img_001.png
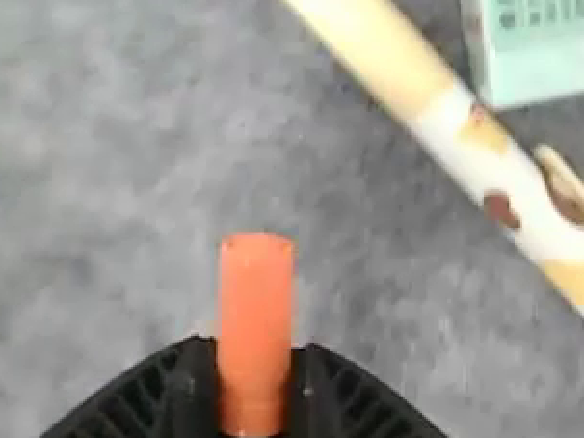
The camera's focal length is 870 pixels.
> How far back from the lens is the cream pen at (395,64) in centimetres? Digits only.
13.0
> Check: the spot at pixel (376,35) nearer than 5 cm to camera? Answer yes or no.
no
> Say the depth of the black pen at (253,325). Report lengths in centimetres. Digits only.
12.1
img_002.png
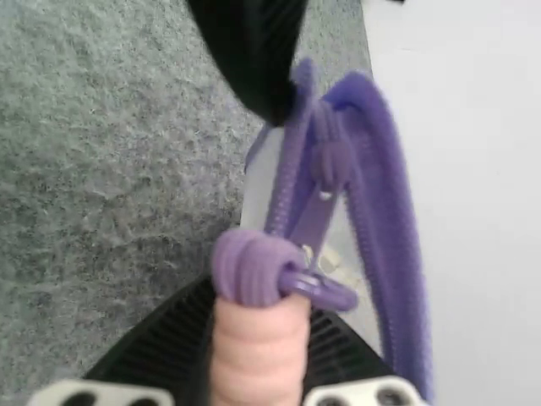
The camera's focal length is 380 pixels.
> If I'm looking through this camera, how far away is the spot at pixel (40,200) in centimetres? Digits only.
19.7
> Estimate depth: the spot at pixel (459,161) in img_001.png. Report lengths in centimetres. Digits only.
13.3
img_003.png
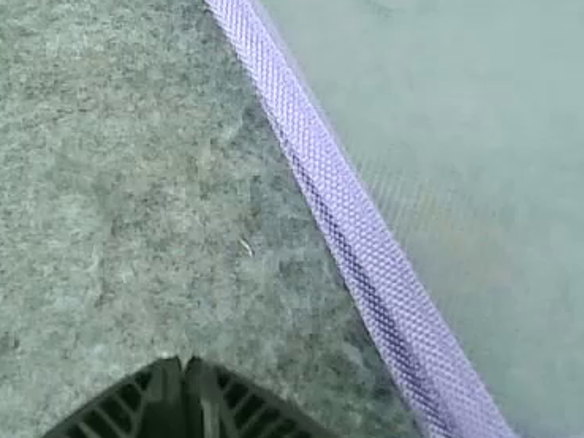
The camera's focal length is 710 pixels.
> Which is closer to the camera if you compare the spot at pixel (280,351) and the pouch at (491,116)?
spot at pixel (280,351)
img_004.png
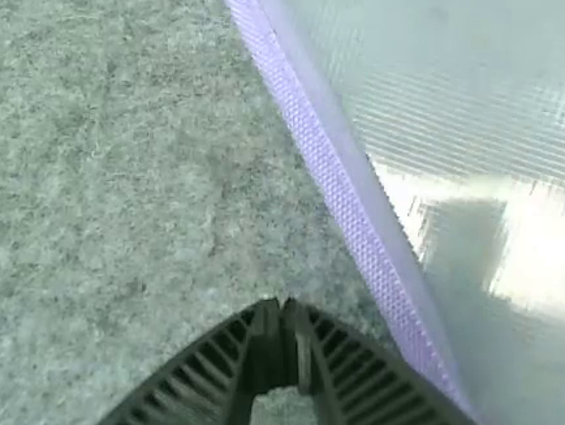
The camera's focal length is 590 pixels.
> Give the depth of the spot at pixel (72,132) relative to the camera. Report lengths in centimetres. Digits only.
17.8
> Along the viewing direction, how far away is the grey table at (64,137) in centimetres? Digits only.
17.8
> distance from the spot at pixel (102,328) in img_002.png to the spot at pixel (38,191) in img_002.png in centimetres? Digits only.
8.0
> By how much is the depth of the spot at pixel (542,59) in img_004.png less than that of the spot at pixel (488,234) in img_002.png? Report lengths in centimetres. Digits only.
27.3
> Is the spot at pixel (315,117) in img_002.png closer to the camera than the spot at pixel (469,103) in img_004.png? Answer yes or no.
yes
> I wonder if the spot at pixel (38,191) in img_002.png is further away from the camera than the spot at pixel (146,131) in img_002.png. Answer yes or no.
no
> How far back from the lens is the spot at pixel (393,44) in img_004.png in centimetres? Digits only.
17.8
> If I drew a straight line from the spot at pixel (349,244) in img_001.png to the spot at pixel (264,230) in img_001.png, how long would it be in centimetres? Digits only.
1.4
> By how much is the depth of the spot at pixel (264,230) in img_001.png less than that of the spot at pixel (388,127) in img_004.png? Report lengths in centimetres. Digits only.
2.3
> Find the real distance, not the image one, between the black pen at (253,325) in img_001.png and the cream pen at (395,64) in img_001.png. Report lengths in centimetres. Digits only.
4.4
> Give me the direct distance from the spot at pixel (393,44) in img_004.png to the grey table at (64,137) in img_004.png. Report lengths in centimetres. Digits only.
10.2
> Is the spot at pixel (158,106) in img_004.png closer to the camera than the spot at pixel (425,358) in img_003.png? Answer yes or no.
no
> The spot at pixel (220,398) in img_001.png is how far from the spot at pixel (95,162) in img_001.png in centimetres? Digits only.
4.4
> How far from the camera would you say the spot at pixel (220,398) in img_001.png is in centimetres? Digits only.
12.5
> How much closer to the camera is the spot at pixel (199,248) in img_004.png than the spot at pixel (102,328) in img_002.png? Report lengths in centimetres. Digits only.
4.4
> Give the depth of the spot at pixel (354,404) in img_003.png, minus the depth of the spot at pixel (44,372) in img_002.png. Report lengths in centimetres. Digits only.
-3.0
